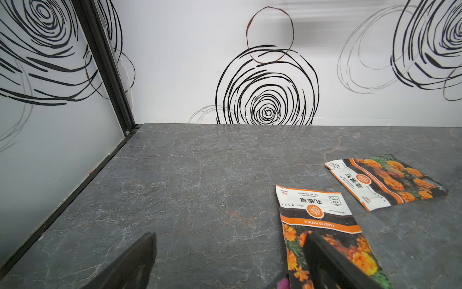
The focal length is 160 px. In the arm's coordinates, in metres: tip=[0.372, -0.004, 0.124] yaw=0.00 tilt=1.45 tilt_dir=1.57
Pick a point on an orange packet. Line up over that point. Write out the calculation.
Orange packet: pixel (322, 220)
Spot straight below the gripper: below the image
Gap right in the image: about 0.140 m
Gap up in the image: about 0.090 m
Image right, in the arm's axes = (cos(yaw), sin(yaw)) = (cos(0.00), sin(0.00)) = (1.000, 0.000)
Image up, in the arm's axes = (-sin(yaw), cos(yaw)) = (0.000, 1.000)
Move = gap right * image right + gap up * image up = 0.140 * (1.000, 0.000) + 0.090 * (0.000, 1.000) = (0.140, 0.090) m
Target = tip + move = (0.372, -0.004) + (0.140, 0.090) = (0.512, 0.086) m
Distance to move = sqrt(0.140^2 + 0.090^2) = 0.166 m
Lined up to begin with (within 0.02 m)? 0.166 >= 0.02, so no
